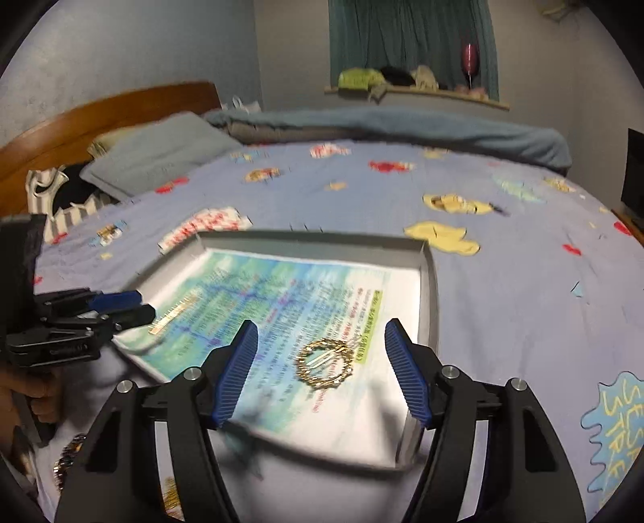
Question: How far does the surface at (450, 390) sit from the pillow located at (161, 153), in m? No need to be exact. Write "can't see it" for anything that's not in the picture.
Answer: roughly 1.07m

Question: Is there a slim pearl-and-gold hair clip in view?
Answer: yes

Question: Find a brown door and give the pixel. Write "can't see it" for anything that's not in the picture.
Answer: can't see it

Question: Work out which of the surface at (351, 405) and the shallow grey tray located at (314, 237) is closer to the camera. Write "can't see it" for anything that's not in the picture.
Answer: The surface at (351, 405) is nearer the lens.

